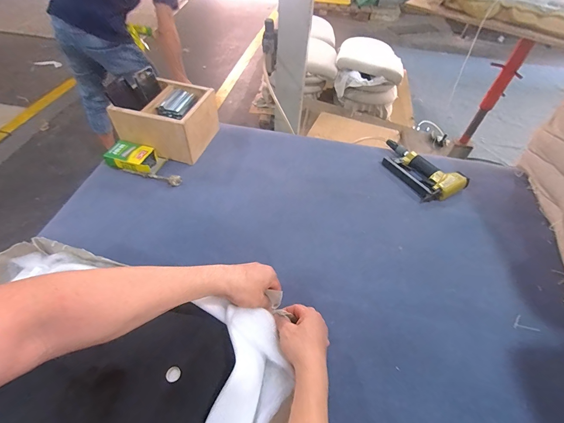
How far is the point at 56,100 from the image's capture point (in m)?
2.260

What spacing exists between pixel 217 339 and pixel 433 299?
1.413 feet

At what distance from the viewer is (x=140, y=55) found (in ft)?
4.446

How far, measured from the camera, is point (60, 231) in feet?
2.161

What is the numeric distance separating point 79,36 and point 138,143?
84.2 cm

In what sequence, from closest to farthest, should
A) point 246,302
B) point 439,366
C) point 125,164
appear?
point 246,302
point 439,366
point 125,164

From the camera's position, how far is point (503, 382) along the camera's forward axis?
0.501 metres

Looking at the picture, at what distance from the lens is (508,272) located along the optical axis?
2.127 ft

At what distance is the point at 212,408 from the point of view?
1.280 feet

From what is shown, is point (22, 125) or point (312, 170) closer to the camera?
point (312, 170)

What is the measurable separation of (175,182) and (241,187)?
16.8 centimetres

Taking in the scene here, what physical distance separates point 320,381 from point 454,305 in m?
0.352

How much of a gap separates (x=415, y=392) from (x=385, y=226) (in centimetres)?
35.0

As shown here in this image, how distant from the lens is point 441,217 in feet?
2.417

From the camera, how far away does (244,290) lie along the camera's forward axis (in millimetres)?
449

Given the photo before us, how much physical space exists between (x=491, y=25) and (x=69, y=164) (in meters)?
2.270

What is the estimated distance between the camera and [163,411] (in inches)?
16.19

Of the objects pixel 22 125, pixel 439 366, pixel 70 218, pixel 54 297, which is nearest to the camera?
pixel 54 297

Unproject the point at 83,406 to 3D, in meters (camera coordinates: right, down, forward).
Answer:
(-0.280, 0.275, 0.407)

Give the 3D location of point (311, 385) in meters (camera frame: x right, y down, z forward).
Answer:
(0.039, 0.232, 0.389)

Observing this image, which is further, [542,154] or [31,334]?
[542,154]

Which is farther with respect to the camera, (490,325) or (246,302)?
(490,325)

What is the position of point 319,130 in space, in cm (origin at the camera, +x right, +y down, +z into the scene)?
(23.1, -49.5, 179.1)
